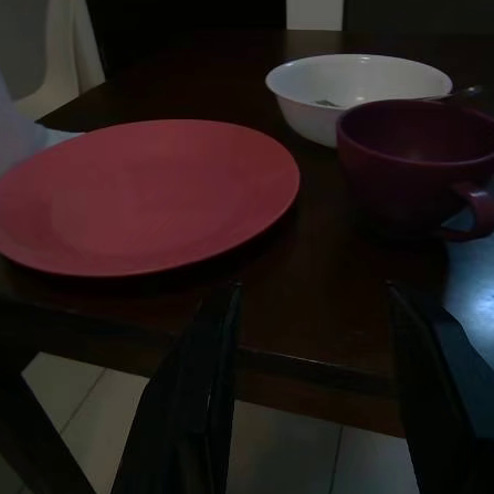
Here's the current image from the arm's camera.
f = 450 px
Sweeping your eyes across from the left edge, would the cup be seen before or after the midpoint?
After.
Which way, left or right, is the correct direction to pan the camera to centre the plate near (139, 198)?
Left.
In photo terms, if a rope tied to the cup is pulled leftwards, does the cup move toward the centre or away from the centre?
Toward the centre.
